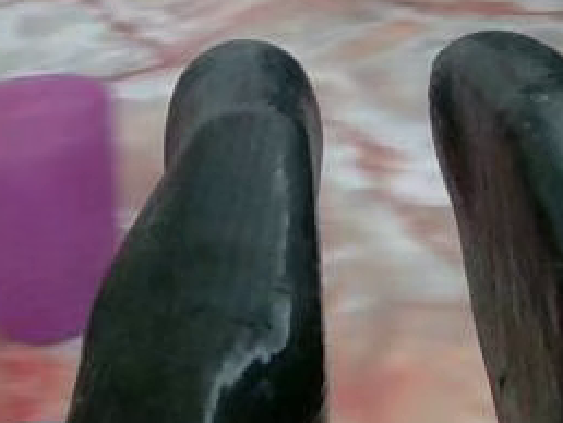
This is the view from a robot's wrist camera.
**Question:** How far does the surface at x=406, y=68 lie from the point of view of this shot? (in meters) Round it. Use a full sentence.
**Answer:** From the viewpoint of this photo, the surface at x=406, y=68 is 0.51 m away.

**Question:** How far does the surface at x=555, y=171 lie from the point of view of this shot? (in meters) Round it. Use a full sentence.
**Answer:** From the viewpoint of this photo, the surface at x=555, y=171 is 0.07 m away.

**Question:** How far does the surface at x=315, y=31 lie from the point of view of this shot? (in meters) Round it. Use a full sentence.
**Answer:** From the viewpoint of this photo, the surface at x=315, y=31 is 0.58 m away.

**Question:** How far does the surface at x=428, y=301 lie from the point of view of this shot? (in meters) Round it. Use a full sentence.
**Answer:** From the viewpoint of this photo, the surface at x=428, y=301 is 0.33 m away.

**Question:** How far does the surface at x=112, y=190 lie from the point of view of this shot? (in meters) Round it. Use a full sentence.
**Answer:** From the viewpoint of this photo, the surface at x=112, y=190 is 0.31 m away.

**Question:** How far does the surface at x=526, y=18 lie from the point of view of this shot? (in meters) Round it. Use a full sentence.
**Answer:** From the viewpoint of this photo, the surface at x=526, y=18 is 0.57 m away.

